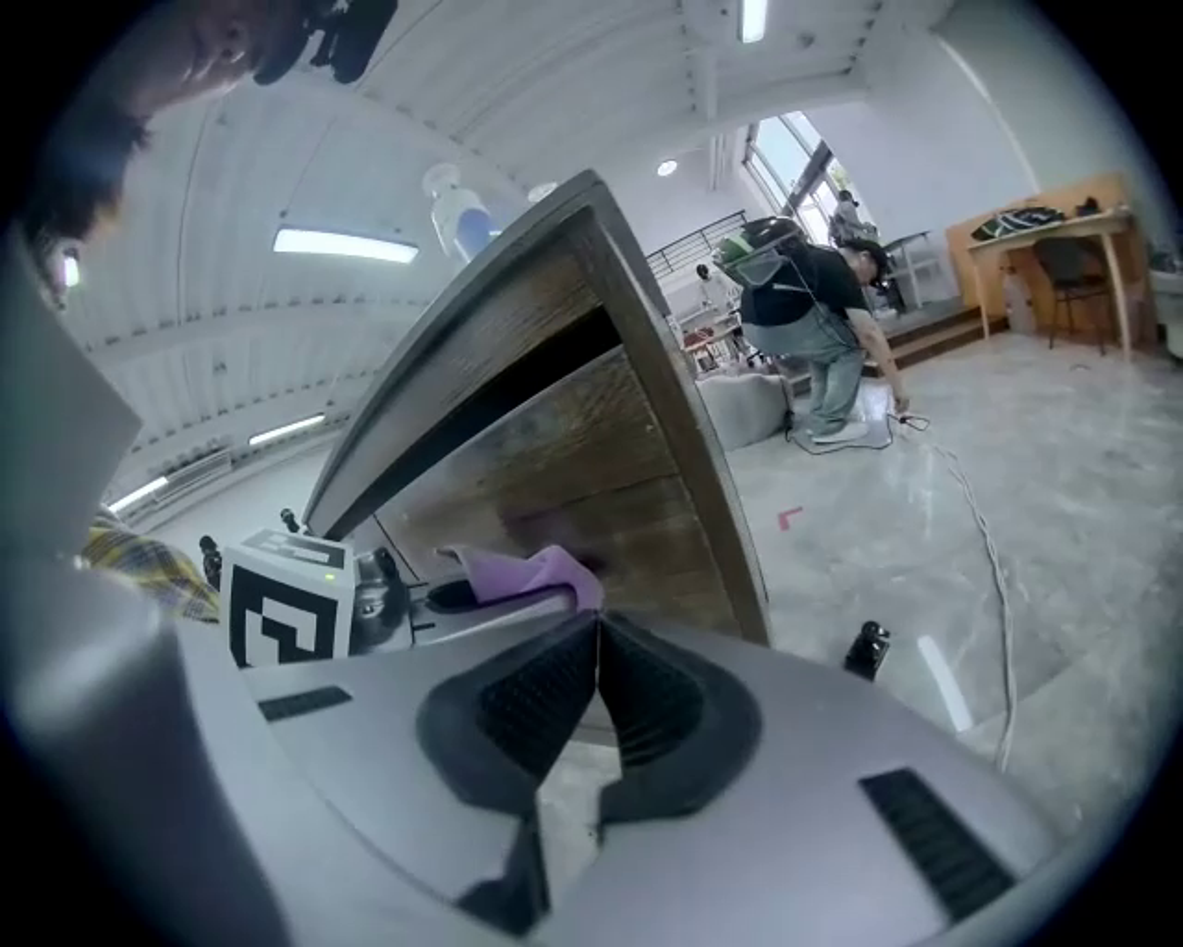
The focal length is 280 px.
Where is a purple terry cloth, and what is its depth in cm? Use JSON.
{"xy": [494, 578], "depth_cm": 17.7}
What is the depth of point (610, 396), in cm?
15.7
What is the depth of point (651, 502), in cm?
17.5
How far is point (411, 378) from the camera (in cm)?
19.8
